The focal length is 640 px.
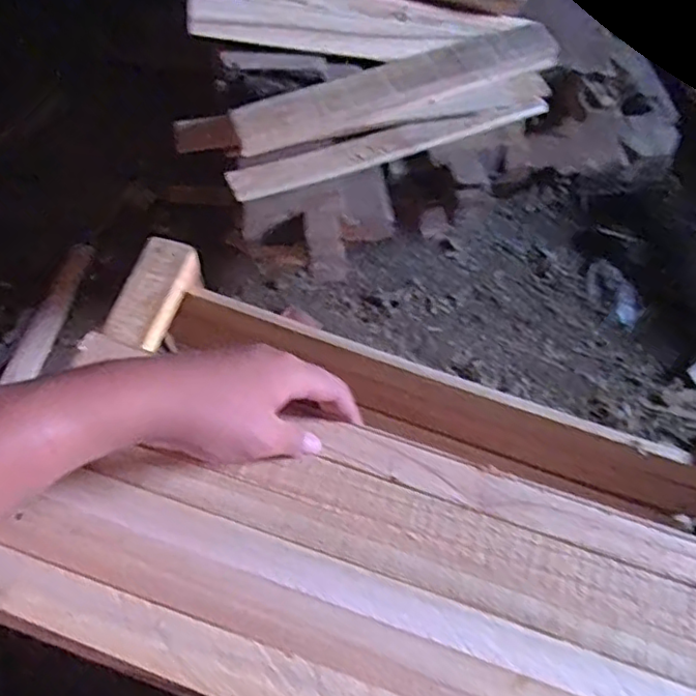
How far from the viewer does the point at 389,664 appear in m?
0.38

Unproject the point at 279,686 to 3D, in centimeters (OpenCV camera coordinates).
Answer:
(-4.1, 20.0, 37.6)

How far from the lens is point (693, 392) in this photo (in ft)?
2.84

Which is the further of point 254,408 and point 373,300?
point 373,300

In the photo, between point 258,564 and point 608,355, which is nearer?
point 258,564

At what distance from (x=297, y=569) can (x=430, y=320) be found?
542 mm

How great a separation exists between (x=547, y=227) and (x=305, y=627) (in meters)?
0.77

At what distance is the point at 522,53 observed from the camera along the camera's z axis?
0.57 m

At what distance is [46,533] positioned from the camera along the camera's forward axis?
1.331ft

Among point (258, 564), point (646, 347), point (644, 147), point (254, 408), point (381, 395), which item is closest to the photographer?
point (254, 408)

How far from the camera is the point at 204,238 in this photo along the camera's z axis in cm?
102.2

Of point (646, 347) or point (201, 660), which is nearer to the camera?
point (201, 660)

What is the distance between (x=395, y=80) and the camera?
558 mm

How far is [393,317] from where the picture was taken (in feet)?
2.94

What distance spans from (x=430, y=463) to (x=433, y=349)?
0.44 metres

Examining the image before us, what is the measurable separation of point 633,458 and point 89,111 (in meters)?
0.84

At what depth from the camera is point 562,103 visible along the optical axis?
2.147 ft

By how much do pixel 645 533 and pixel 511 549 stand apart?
0.09 meters

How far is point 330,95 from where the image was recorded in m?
0.54

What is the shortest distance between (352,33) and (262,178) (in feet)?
0.50

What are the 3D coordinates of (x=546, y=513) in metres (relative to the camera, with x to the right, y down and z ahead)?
(0.137, 0.114, 0.438)

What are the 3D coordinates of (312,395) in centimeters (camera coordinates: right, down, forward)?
(-2.4, 3.1, 42.3)

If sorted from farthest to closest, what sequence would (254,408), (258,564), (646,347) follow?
(646,347) > (258,564) > (254,408)
